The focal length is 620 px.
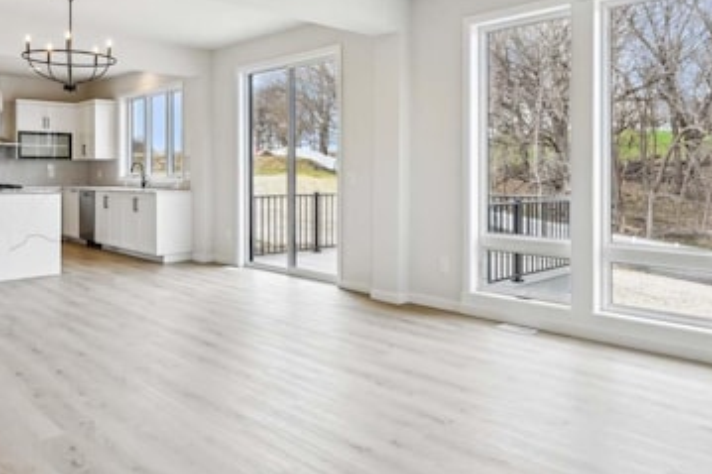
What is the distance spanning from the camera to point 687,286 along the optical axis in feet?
13.3

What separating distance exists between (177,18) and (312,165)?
2.03 metres

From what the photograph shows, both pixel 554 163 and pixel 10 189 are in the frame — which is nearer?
pixel 554 163

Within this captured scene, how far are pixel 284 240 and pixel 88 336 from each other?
122 inches

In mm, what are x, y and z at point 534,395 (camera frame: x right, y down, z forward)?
(915, 800, 3321)

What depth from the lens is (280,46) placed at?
6657 millimetres

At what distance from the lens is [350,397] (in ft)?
10.8

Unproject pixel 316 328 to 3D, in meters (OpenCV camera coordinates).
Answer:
(-0.29, 0.65, 4.65)

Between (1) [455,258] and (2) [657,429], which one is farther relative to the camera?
(1) [455,258]

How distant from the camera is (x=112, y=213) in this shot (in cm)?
882

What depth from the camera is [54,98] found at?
1017cm

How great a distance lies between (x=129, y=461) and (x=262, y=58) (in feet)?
17.1

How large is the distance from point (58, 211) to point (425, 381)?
5049 mm

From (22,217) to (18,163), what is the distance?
160 inches

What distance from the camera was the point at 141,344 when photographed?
425 cm

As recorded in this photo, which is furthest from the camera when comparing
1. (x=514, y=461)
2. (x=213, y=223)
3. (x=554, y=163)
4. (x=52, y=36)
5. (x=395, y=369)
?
(x=213, y=223)

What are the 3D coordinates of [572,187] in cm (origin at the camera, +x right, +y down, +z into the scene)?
(153, -36, 443)

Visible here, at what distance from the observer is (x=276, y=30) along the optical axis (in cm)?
662

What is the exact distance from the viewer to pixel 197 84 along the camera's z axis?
7869mm

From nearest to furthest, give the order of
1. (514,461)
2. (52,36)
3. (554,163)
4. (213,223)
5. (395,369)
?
(514,461) → (395,369) → (554,163) → (52,36) → (213,223)

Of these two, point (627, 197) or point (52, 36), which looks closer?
point (627, 197)

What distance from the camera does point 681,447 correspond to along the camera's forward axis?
2730mm

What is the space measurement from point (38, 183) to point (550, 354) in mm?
9187
